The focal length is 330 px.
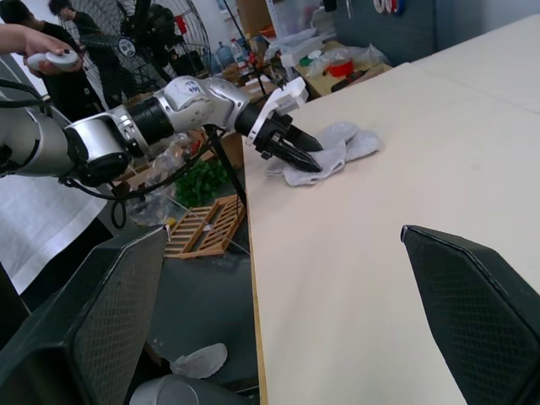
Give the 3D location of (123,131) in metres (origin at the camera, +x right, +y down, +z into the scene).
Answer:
(-0.172, -0.081, 0.387)

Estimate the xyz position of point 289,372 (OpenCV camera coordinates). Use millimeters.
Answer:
(15, 132, 252)

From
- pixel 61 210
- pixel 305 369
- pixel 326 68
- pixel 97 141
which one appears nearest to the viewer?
pixel 305 369

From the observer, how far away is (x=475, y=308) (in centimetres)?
6.9

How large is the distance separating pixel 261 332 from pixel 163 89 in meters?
0.314

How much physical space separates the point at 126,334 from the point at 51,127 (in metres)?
0.335

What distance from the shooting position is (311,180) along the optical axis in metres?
0.458

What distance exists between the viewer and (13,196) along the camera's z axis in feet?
1.595

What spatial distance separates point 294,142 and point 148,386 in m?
0.360

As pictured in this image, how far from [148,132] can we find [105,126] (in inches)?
1.86

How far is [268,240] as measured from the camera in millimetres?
398

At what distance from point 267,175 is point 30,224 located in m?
0.386

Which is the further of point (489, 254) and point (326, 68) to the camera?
point (326, 68)

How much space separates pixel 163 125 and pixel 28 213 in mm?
296

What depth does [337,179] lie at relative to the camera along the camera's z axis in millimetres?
442

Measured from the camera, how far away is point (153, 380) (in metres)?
0.391

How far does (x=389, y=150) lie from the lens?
1.467ft

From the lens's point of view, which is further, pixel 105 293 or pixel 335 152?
pixel 335 152

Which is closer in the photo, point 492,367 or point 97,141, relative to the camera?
point 492,367

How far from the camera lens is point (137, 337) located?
0.252ft

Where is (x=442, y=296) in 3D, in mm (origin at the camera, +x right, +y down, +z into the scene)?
(43, 24, 82)

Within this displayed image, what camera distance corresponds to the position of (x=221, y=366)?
1.175 meters

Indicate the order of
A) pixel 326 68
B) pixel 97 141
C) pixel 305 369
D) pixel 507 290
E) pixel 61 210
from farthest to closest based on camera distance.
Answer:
pixel 326 68 → pixel 61 210 → pixel 97 141 → pixel 305 369 → pixel 507 290
